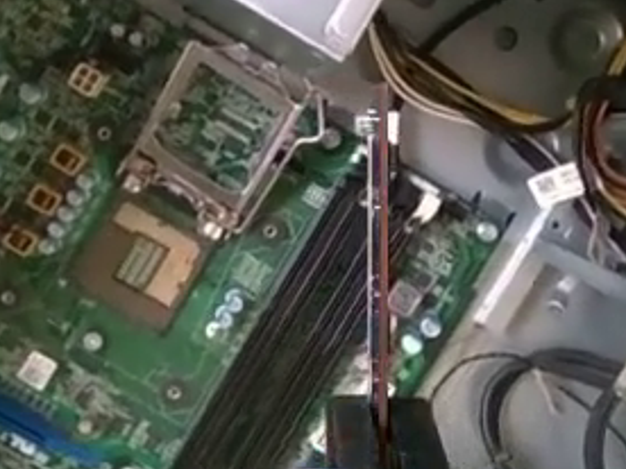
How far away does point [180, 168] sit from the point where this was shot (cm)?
34.0

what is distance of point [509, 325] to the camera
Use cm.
37.2

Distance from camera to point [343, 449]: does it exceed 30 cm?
No

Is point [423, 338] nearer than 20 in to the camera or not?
Yes

